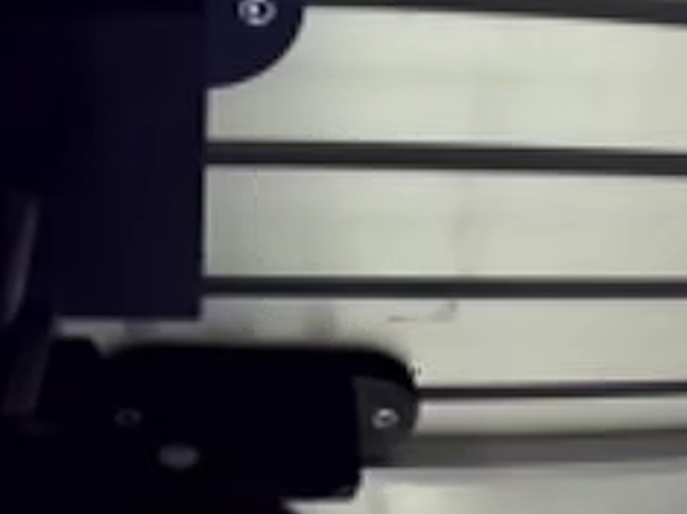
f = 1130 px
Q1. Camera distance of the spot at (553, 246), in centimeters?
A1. 32 centimeters

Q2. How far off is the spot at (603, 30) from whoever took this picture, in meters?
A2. 0.27 meters

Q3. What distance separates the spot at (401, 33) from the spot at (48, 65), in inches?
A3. 4 inches

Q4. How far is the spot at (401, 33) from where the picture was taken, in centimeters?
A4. 27 centimeters

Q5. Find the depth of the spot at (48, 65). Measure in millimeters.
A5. 181 millimeters

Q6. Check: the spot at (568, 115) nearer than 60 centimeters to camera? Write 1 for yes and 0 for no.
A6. 1

